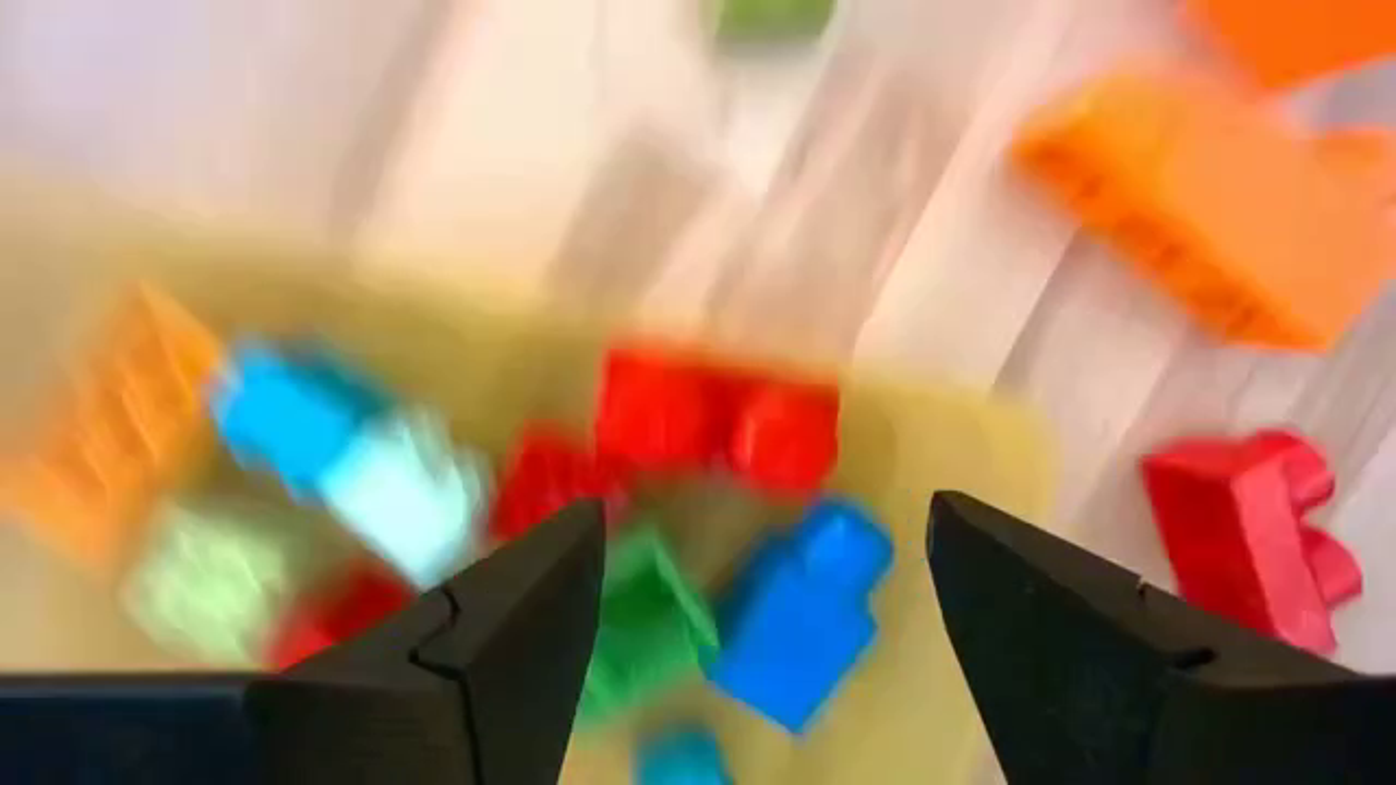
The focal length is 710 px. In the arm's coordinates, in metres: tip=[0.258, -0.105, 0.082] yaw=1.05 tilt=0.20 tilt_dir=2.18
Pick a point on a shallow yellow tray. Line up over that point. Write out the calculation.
Shallow yellow tray: at (993, 445)
Where the gripper would land: (722, 430)
Offset right in the picture: about 0.086 m
Offset up in the picture: about -0.013 m
Picture right, in the arm's axes = (cos(yaw), sin(yaw)) = (cos(1.05), sin(1.05)) = (0.498, 0.867)
Picture up, in the arm's axes = (-sin(yaw), cos(yaw)) = (-0.867, 0.498)
Move = offset right * picture right + offset up * picture up = 0.086 * (0.498, 0.867) + (-0.013) * (-0.867, 0.498) = (0.054, 0.068) m
Goal = tip + move = (0.258, -0.105) + (0.054, 0.068) = (0.312, -0.037) m
Length of the move = sqrt(0.054^2 + 0.068^2) = 0.087 m
Lined up before moving (within 0.02 m)? 0.087 >= 0.02, so no
